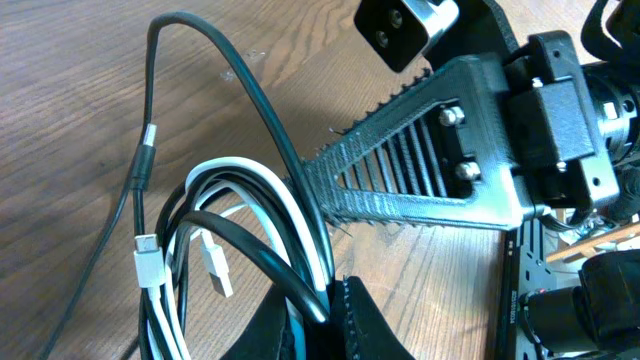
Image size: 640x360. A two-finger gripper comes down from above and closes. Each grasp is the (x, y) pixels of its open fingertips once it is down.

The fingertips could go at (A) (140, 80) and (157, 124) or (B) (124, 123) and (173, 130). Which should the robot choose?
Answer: B

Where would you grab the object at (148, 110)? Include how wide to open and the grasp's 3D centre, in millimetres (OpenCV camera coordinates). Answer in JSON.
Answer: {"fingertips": [[125, 135], [167, 141]], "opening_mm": 34, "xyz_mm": [-155, -37, 285]}

